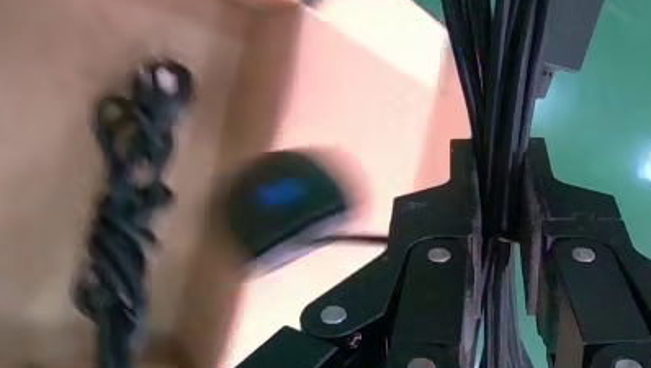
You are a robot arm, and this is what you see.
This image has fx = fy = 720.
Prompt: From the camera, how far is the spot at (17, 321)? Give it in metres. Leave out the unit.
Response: 0.416

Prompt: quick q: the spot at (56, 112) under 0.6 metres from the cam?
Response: Yes

